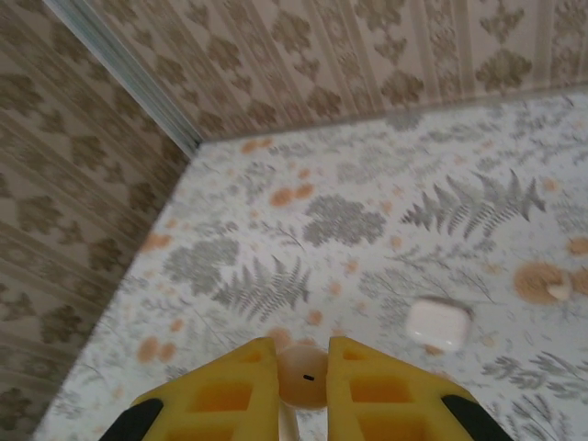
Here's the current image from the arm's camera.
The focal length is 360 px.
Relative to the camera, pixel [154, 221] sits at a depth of 79 centimetres.
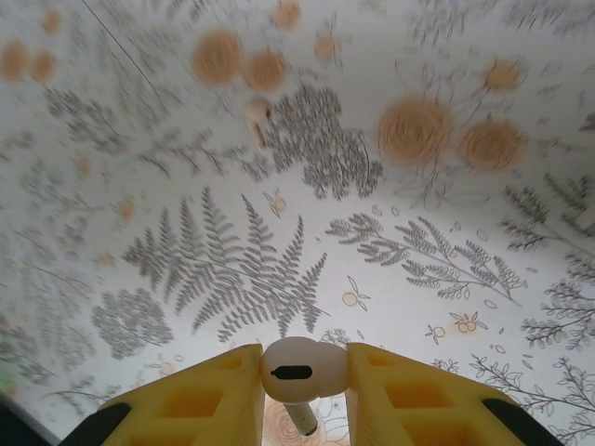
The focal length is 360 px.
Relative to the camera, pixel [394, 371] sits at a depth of 7 centimetres.
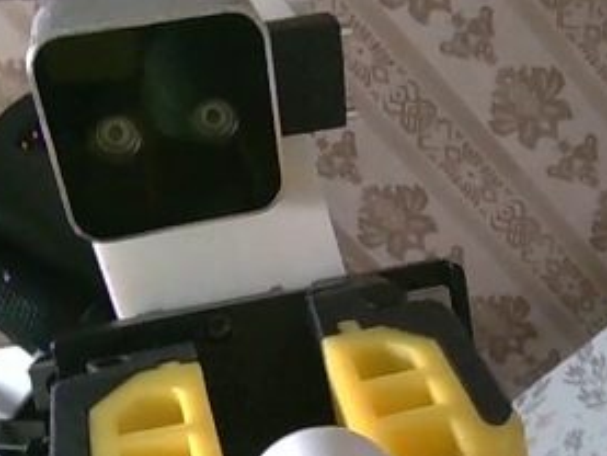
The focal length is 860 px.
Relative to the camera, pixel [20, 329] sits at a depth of 23 centimetres.
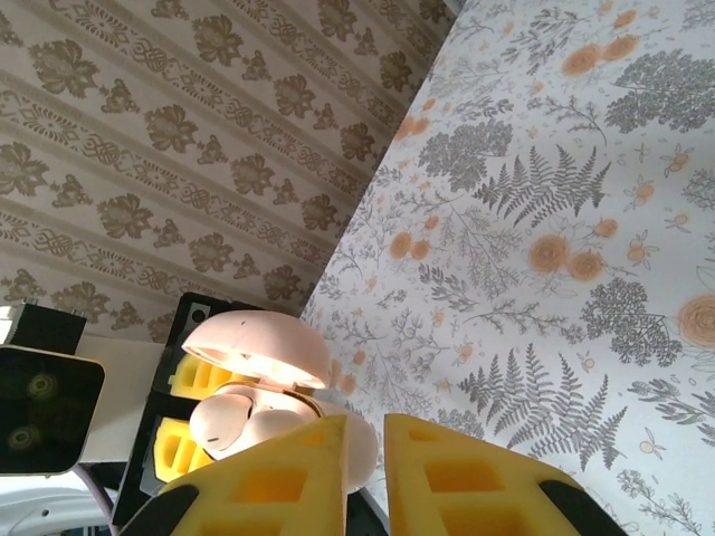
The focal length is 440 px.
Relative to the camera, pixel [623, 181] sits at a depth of 41 centimetres.
